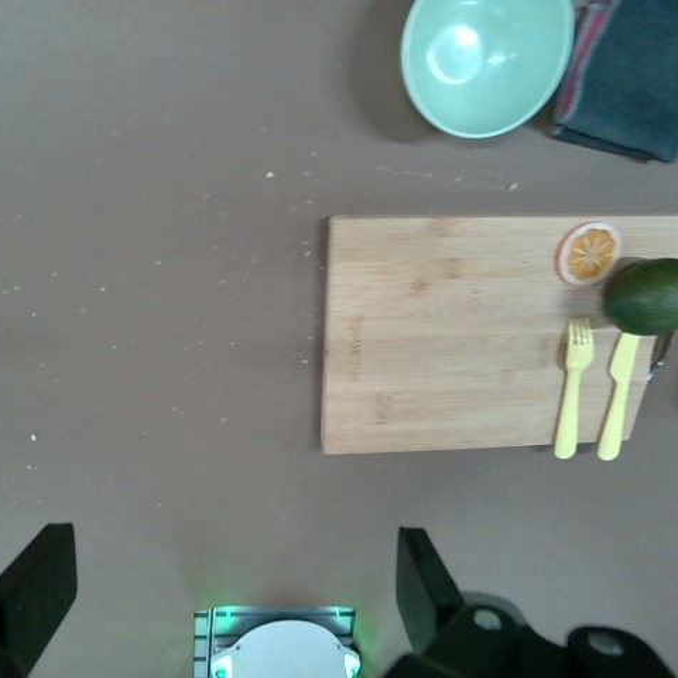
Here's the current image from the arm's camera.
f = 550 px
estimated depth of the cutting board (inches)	19.6
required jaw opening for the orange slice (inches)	2.3
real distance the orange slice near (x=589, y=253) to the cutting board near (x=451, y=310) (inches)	5.1
